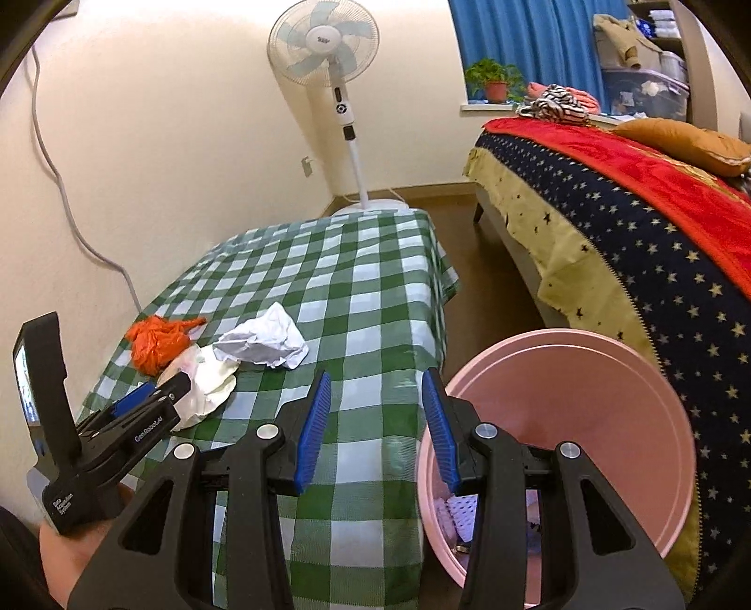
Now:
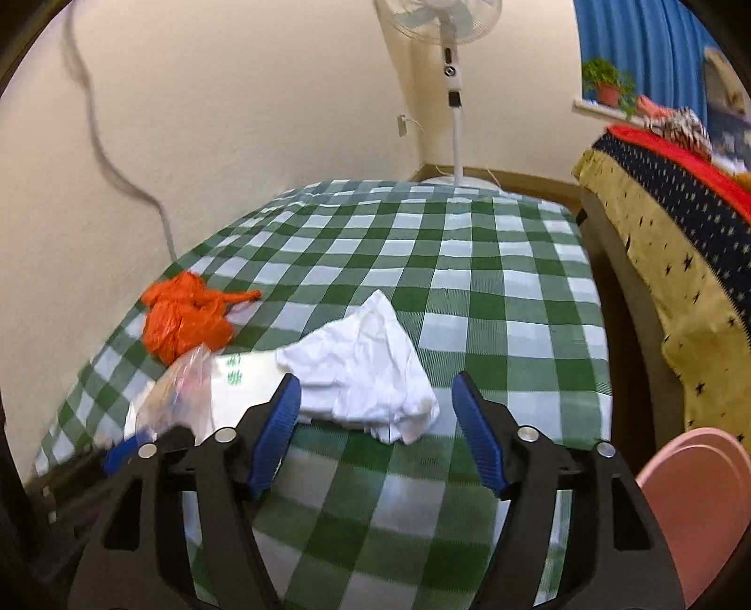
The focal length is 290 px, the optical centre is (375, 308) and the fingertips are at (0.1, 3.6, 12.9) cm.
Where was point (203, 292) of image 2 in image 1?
[168, 324]
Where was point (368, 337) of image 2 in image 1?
[270, 320]
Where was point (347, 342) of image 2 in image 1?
[259, 325]
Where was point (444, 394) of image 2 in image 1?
[310, 343]
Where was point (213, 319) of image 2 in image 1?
[178, 334]
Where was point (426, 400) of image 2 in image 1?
[301, 345]
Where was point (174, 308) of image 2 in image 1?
[151, 334]
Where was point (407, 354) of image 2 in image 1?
[289, 324]
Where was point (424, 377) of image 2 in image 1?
[299, 335]
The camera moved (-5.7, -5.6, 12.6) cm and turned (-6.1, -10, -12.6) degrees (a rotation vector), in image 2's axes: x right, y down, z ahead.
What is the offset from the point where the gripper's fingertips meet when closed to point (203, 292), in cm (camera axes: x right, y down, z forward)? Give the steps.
In image 1: (168, 324)
Lens distortion: too large to triangulate
Estimated depth ~ 23.4 cm
Right of the camera ~ -15.8 cm
Down from the camera ~ -1.5 cm
Offset = (right, down, depth) - fingertips = (-15.8, -1.5, 23.4) - (0.1, 3.6, 12.9) = (-15.9, -5.1, 10.5) cm
Is that point where the fingertips would close? no
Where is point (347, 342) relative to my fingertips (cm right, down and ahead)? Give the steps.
In image 1: (259, 325)
Lens distortion: small
Corrected for the turn = (259, 325) rotated by (6.1, 10, 12.6) degrees = (316, 275)
Shift in y = 275 - 342 = -67 px
Pixels from centre = 275 - 308 = -33 px
Depth = (focal length * move down - pixels from centre * move ahead) / shift = (290 * (-5.6) - (-33) * 12.6) / (-67) = (-1624 - (-415.8)) / (-67) = -1208.2 / (-67) = 18.0 cm
Right of the camera = (x - centre x) * depth / focal length = (347 - 375) * 18.0 / 290 = -1.7 cm
Down from the camera = (y - centre y) * depth / focal length = (342 - 308) * 18.0 / 290 = 2.1 cm
Offset = (right, down, depth) - fingertips = (-1.7, 2.1, 18.0) - (0.1, 3.6, 12.9) = (-1.8, -1.5, 5.1) cm
Is that point where the fingertips would close? no
